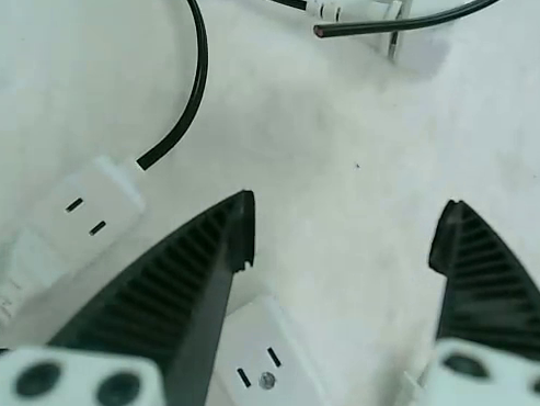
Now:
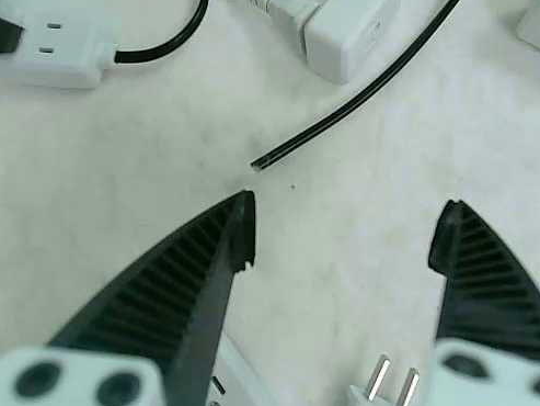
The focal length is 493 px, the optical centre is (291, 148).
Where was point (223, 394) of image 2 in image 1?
[279, 366]
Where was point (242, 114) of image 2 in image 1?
[310, 91]
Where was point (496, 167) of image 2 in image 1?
out of view
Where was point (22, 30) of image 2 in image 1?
moved
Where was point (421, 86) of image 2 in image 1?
[499, 77]
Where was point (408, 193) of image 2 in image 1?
[476, 186]
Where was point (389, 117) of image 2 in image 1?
[462, 107]
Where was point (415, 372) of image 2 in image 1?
hidden
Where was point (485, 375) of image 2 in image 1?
on the gripper
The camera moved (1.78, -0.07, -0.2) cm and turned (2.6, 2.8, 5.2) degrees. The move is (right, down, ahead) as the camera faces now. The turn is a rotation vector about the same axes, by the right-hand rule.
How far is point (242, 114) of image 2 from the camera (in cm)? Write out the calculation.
Match in image 1: (310, 91)
Lens distortion: small
Corrected for the turn = (310, 91) rotated by (-2.6, -2.8, -5.2) degrees = (282, 113)
Disparity in x = 282 - 242 = 40 px
Pixels from centre = 282 - 291 = -9 px
Depth = (focal length * move right - pixels from centre * move ahead) / disparity = (493 * 1.78 - (-9) * (-0.2)) / 40 = (877.54 - 1.8) / 40 = 875.74 / 40 = 21.9 cm
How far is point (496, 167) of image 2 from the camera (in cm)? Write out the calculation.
Match in image 1: out of view, so can't triangulate
Estimated depth ~ 20.3 cm
